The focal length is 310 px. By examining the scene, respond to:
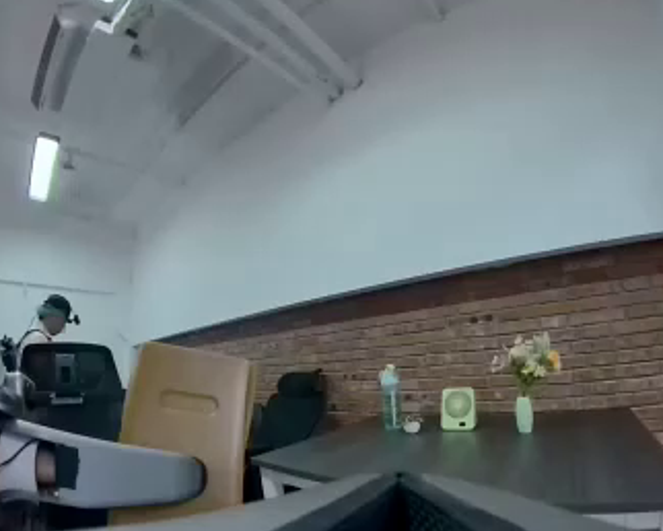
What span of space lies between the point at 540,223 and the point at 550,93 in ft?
2.16

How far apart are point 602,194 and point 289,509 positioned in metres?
1.40

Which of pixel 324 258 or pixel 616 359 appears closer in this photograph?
pixel 616 359

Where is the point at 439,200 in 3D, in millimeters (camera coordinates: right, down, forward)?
(490, -316, 1401)

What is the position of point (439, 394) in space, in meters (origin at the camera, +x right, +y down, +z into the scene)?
(0.498, 0.605, 1.316)

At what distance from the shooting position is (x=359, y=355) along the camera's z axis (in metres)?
1.68

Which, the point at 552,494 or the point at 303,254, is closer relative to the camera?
the point at 552,494

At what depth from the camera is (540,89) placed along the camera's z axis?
1.19 metres

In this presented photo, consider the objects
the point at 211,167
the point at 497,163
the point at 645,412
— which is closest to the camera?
the point at 645,412

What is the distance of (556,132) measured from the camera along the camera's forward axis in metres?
1.10

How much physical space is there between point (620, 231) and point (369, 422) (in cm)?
134.8

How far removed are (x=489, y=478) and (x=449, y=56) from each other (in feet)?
6.56

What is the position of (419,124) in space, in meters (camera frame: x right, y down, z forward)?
(0.431, -0.762, 1.582)

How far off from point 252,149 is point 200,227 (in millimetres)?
877

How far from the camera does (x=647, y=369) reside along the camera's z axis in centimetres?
75.1

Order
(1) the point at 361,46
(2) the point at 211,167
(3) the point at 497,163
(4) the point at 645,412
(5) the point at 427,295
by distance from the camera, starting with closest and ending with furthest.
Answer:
(4) the point at 645,412, (3) the point at 497,163, (5) the point at 427,295, (1) the point at 361,46, (2) the point at 211,167

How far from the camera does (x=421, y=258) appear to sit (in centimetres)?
140.0

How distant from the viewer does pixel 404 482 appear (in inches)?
3.42

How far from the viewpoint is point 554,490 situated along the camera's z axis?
15.72 inches

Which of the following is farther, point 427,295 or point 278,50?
point 278,50

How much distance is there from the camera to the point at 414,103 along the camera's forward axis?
1.63 m

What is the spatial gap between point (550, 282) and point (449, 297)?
1.552 feet

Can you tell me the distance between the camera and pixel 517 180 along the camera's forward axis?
1.18 meters
